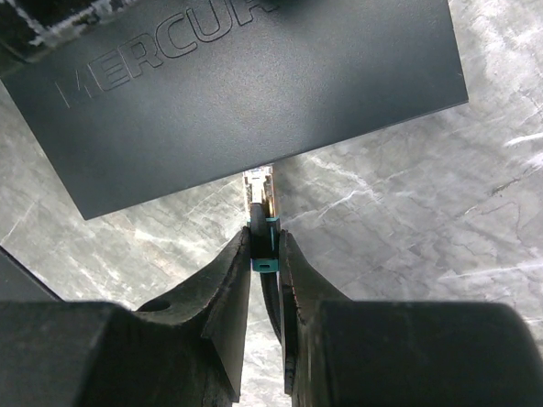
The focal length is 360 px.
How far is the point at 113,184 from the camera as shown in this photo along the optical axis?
146 mm

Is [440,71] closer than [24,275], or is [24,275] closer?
[440,71]

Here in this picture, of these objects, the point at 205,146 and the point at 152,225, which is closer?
the point at 205,146

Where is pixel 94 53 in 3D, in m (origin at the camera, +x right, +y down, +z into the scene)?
(-0.062, -0.052, 0.125)

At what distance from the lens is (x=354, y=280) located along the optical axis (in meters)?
0.169

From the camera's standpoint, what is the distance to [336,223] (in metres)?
0.158

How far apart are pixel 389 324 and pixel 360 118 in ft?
0.287

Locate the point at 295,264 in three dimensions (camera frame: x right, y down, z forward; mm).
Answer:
(7, 18, 104)

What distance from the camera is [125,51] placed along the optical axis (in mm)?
121

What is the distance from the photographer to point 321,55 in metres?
0.105

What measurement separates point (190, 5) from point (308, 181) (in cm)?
7.9

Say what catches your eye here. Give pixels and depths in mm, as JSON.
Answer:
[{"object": "switch", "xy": [235, 69], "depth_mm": 114}, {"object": "teal boot", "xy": [268, 245], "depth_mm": 141}]

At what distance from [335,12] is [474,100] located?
6.1 centimetres

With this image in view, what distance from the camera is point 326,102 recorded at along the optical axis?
0.110 metres

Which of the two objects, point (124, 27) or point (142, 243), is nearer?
point (124, 27)

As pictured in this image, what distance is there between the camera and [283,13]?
10.3cm

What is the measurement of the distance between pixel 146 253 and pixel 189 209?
0.043 m

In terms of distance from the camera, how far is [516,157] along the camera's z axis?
0.127 m
